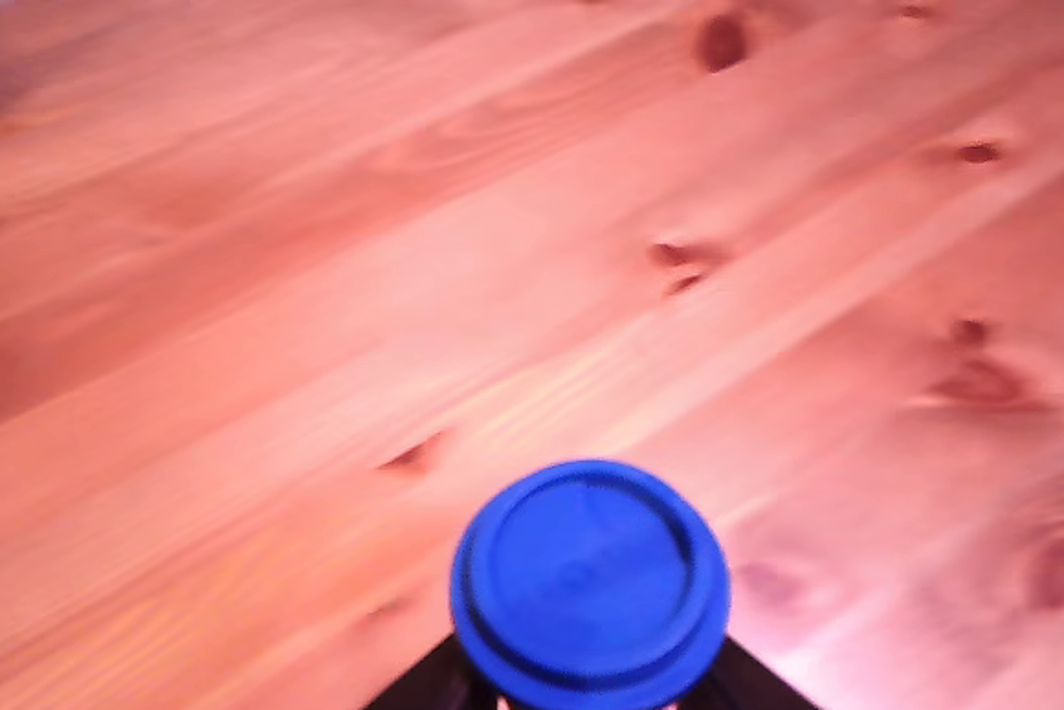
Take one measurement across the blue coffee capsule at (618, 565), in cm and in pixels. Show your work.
Physical span ~ 3.1 cm
Endpoints: (496, 688), (685, 499)
Span in pixels = sqrt((685 - 496)**2 + (688 - 499)**2) = 267 px
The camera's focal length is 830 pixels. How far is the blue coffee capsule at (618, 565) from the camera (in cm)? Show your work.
Distance from the camera = focal length * physical span / span in pixels = 830 * 3.1 / 267 = 9.6 cm
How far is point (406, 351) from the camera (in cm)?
32.2
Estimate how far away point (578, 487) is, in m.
0.10
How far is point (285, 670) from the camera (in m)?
0.27
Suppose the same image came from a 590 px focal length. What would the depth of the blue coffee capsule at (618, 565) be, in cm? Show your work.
Distance from the camera = focal length * physical span / span in pixels = 590 * 3.1 / 267 = 6.9 cm
